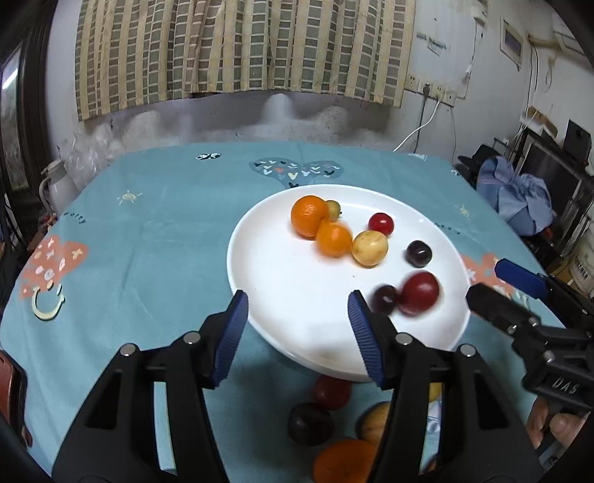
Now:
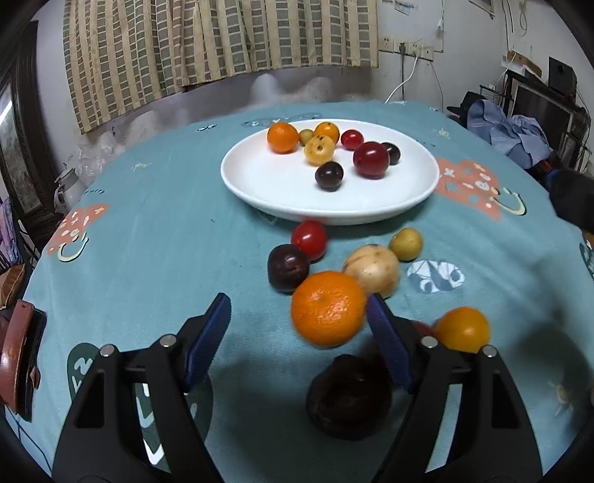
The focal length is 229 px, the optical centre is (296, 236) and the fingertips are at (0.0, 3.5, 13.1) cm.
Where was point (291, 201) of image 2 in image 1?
[314, 330]
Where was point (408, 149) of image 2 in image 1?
[439, 249]
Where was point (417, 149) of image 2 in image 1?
[448, 249]
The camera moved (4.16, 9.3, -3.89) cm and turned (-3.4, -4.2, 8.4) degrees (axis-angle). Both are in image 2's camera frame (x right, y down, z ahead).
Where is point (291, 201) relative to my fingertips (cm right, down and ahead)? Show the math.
Same point in image 1: (314, 330)
Lens distortion: small
Corrected for the turn = (314, 330) rotated by (3.4, 4.2, -8.4) degrees = (343, 311)
Disparity in y = 311 − 201 = 110 px
Pixels from centre = 311 − 236 = 75 px
Depth = (focal length × move down − pixels from centre × move ahead) ÷ disparity = (229 × 9.3 − 75 × (-3.89)) ÷ 110 = (2129.7 − (-291.75)) ÷ 110 = 2421.45 ÷ 110 = 22.0 cm
Right of the camera = (x − centre x) × depth ÷ focal length = (291 − 296) × 22.0 ÷ 229 = -0.5 cm
Down from the camera = (y − centre y) × depth ÷ focal length = (201 − 236) × 22.0 ÷ 229 = -3.4 cm
From the fingertips = (right, down, depth) − fingertips = (-0.5, -3.4, 22.0) − (0.0, 3.5, 13.1) = (-0.5, -6.9, 8.9) cm
Would the fingertips close on that exact spot? no
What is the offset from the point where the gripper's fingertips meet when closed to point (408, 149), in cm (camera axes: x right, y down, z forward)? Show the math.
Same point in image 1: (439, 249)
Lens distortion: too large to triangulate
Estimated depth ≈ 27.2 cm
Right of the camera ≈ 15.5 cm
Down from the camera ≈ -11.9 cm
From the fingertips = (right, down, depth) − fingertips = (15.5, -11.9, 27.2) − (0.0, 3.5, 13.1) = (15.5, -15.4, 14.1) cm
Would the fingertips close on that exact spot? no
